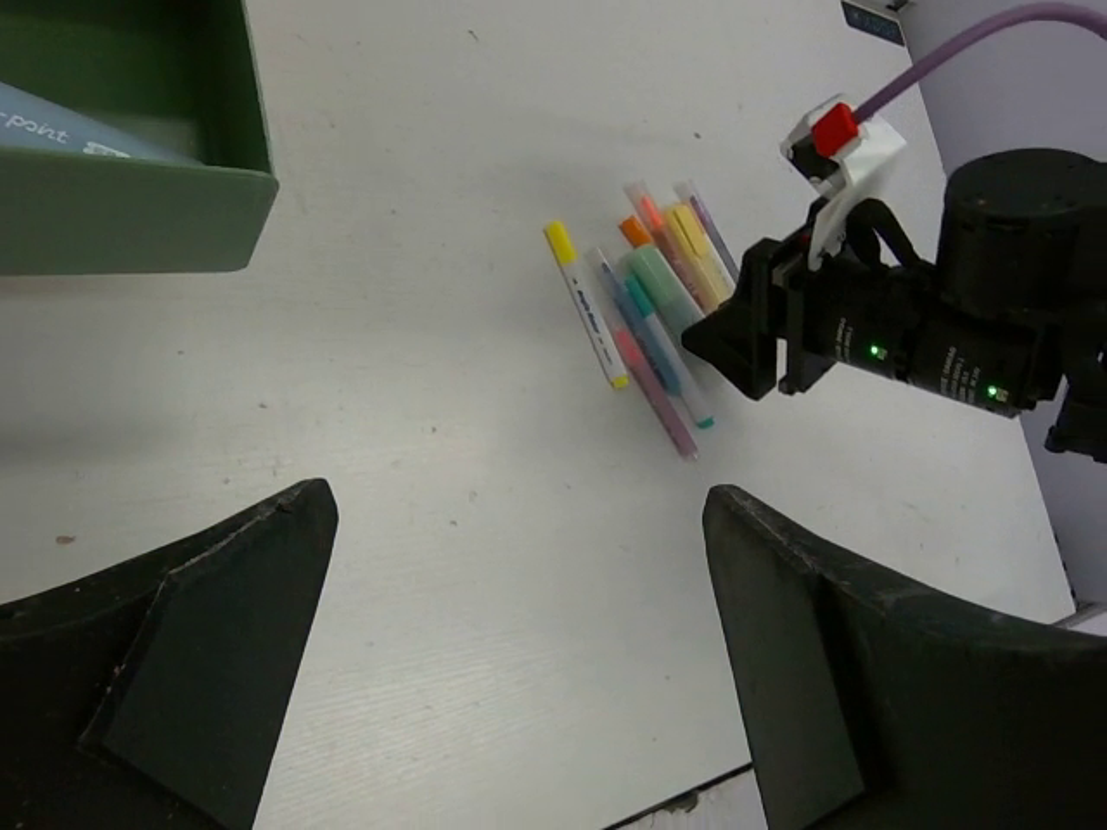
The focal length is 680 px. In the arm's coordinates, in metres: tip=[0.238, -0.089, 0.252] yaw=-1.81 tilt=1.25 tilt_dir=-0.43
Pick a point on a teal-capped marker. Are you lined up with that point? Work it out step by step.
Teal-capped marker: at (694, 398)
Where the gripper would land if it went straight down: (302, 577)
Offset right in the picture ≈ 0.255 m
Offset up in the picture ≈ 0.138 m
Picture right, in the arm's axes = (cos(yaw), sin(yaw)) = (cos(-1.81), sin(-1.81)) = (-0.237, -0.972)
Picture up, in the arm's axes = (-sin(yaw), cos(yaw)) = (0.972, -0.237)
Move = offset right × picture right + offset up × picture up = 0.255 × (-0.237, -0.972) + 0.138 × (0.972, -0.237) = (0.074, -0.281) m
New position = tip + move = (0.238, -0.089) + (0.074, -0.281) = (0.312, -0.370) m
Distance to move = √(0.074² + (-0.281)²) = 0.291 m
Lined up (within 0.02 m)? 0.291 ≥ 0.02, so no
